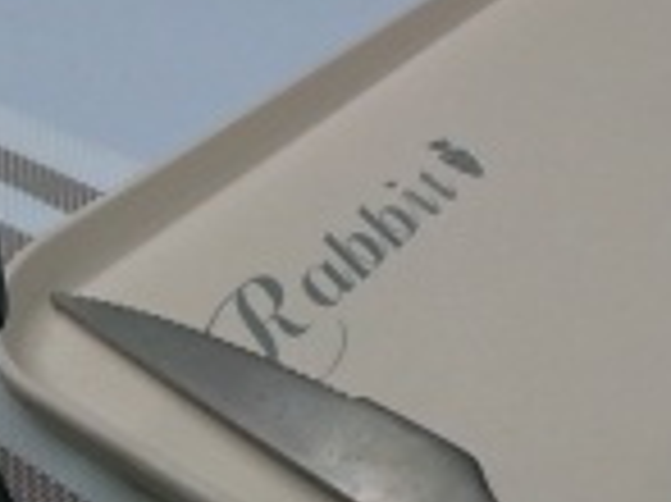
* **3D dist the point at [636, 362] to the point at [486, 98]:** 11.3cm
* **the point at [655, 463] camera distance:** 17.6cm
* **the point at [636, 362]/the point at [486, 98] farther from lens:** the point at [486, 98]
